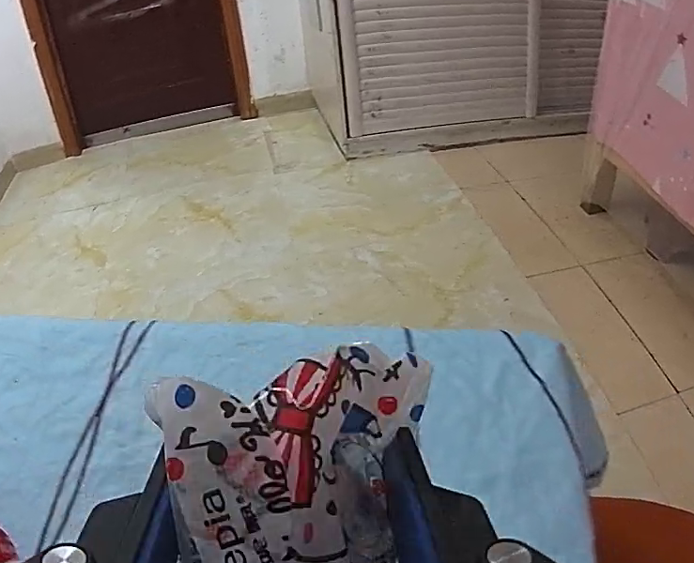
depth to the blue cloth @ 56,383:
29.9 cm
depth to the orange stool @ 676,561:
49.9 cm
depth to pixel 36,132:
232.2 cm
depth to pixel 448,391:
28.4 cm
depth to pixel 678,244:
153.1 cm
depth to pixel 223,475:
9.1 cm
